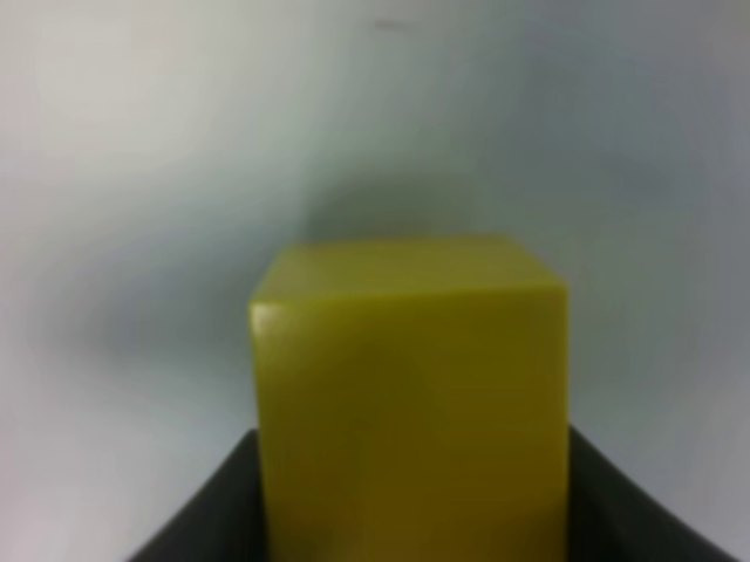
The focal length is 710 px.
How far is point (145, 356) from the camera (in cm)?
12.6
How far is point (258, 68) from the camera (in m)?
0.110
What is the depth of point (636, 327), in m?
0.137
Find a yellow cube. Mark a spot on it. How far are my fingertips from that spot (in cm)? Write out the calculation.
Where the fingertips would meet: at (392, 459), depth ≈ 12.0 cm
Yellow cube: at (413, 356), depth ≈ 9.5 cm
Forward = object depth - fingertip depth = 9.5 - 12.0 = -2.5 cm
Right of the fingertips ≈ 0.2 cm
Down from the fingertips ≈ -2.0 cm
Straight-line distance = √(forward² + right² + down²) = √((-2.5)² + 0.2² + (-2.0)²) = 3.2 cm
